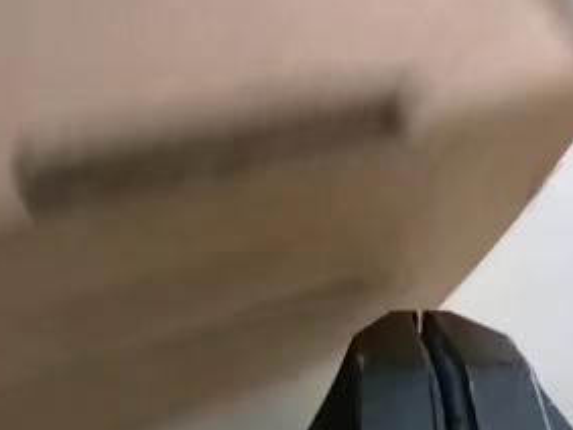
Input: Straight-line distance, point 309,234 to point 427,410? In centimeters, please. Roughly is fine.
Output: 2 centimeters
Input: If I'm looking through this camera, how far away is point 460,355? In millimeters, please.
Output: 72 millimeters
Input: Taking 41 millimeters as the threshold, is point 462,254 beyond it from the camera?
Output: Yes
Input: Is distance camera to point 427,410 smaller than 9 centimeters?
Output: Yes
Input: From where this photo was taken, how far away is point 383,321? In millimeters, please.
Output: 82 millimeters
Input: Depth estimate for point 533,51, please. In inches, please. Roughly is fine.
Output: 3 inches
